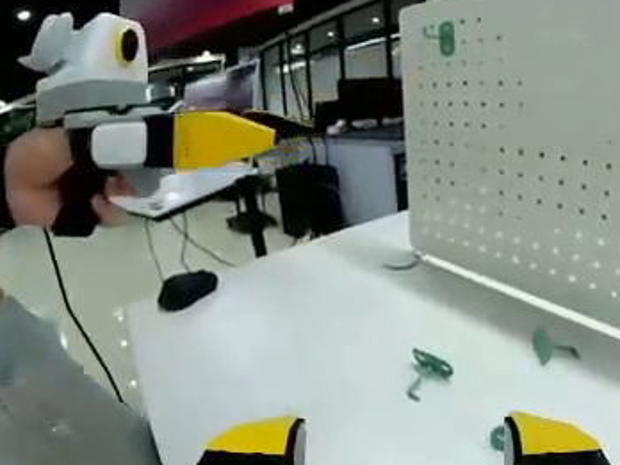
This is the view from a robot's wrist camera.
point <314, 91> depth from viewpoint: 5.703 meters
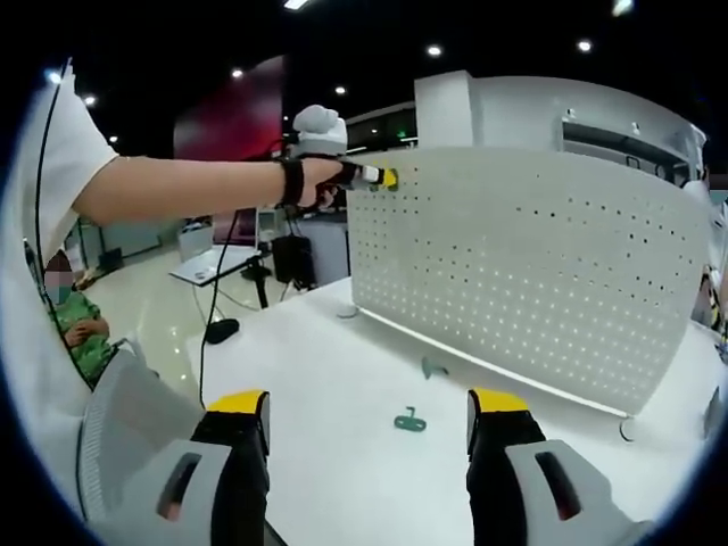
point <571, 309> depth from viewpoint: 0.254 meters
